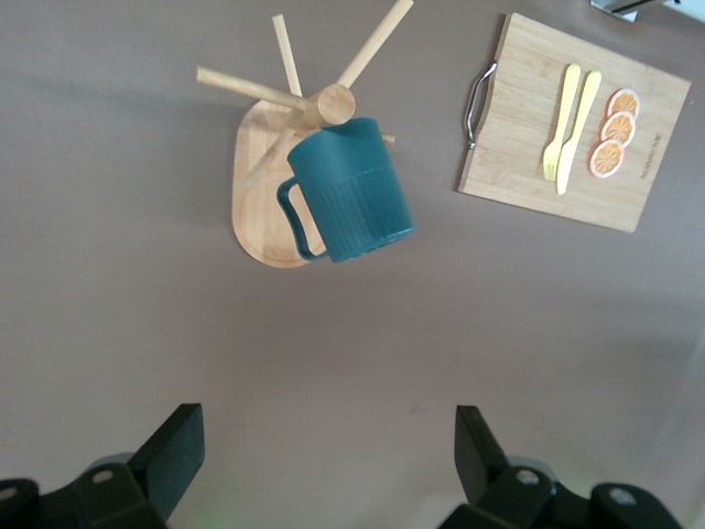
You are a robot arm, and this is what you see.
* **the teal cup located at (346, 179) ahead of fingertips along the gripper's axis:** 6.8 in
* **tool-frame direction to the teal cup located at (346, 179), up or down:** up
